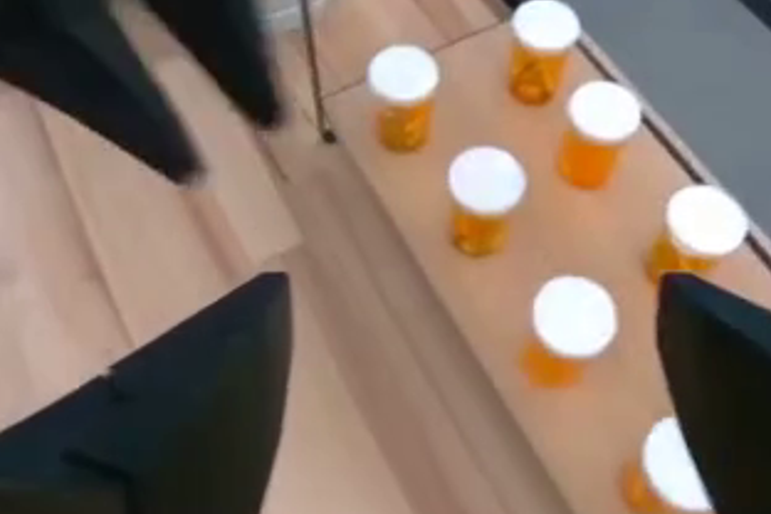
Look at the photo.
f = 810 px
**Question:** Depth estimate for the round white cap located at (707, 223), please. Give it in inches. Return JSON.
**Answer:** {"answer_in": 18}

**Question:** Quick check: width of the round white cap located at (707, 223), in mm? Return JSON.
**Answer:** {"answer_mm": 47}

